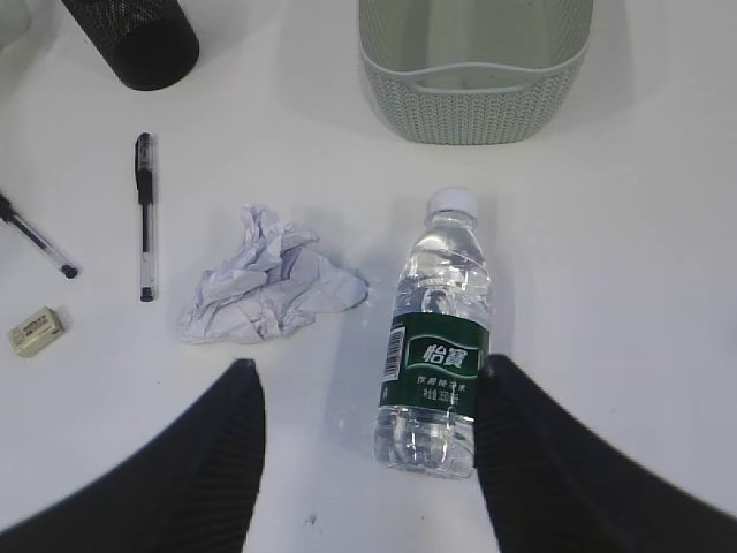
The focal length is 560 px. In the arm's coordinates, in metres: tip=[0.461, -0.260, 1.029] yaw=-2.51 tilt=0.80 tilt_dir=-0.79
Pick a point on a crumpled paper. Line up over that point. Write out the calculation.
Crumpled paper: pixel (271, 294)
Where the gripper would land: (413, 428)
Offset right in the picture ≈ -0.093 m
Offset up in the picture ≈ 0.089 m
Picture right, in the arm's axes = (cos(yaw), sin(yaw)) = (cos(-2.51), sin(-2.51)) = (-0.807, -0.590)
Picture up, in the arm's axes = (-sin(yaw), cos(yaw)) = (0.590, -0.807)
Move = offset right × picture right + offset up × picture up = -0.093 × (-0.807, -0.590) + 0.089 × (0.590, -0.807) = (0.128, -0.017) m
New position = tip + move = (0.461, -0.260) + (0.128, -0.017) = (0.589, -0.277) m
Length of the move = √(0.128² + (-0.017)²) = 0.129 m
Already lined up (within 0.02 m)? 0.129 ≥ 0.02, so no
